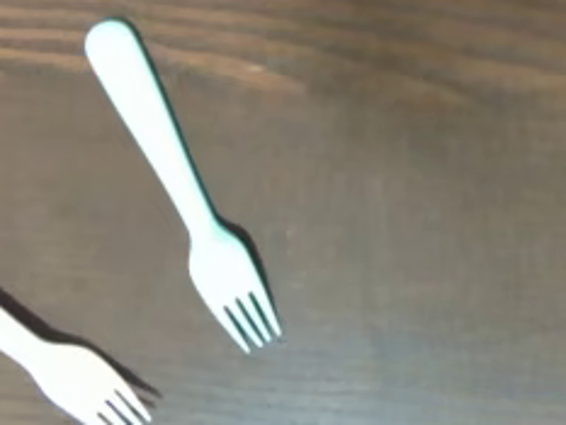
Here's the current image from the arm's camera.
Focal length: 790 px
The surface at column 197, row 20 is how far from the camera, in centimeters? About 37.1 cm
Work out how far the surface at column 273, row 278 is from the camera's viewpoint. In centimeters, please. About 35.7 cm
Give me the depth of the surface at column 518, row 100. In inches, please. About 13.7 in
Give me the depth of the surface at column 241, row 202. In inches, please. About 14.2 in
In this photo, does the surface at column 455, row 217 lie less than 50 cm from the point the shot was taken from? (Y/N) Y
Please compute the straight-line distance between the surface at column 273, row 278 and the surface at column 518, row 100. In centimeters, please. About 13.6 cm
